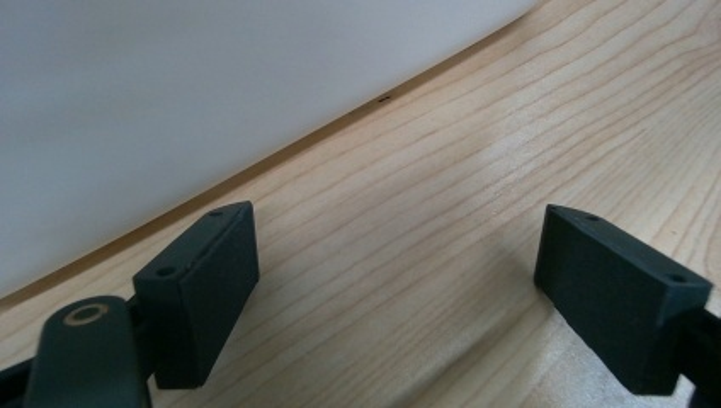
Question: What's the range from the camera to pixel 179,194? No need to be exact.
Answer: about 0.10 m

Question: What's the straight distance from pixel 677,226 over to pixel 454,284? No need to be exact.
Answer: about 0.07 m

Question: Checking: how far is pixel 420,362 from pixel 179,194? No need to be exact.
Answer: about 0.08 m

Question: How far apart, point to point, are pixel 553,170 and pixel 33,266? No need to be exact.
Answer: about 0.15 m

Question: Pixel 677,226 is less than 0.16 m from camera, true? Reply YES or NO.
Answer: YES

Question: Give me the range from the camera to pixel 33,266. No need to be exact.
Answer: about 0.09 m

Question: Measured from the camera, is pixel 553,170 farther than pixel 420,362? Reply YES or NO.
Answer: YES

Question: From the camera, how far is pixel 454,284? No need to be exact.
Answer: about 0.10 m

